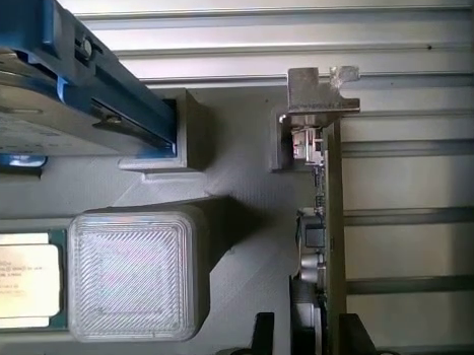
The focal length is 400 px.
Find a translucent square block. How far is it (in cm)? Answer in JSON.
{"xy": [136, 274], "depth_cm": 8.3}
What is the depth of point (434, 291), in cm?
22.9
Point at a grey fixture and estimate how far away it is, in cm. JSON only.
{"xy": [238, 179], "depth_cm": 22.5}
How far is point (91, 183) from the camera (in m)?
0.224
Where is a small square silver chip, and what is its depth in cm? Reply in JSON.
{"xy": [18, 274], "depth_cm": 20.6}
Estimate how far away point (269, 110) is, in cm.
22.8
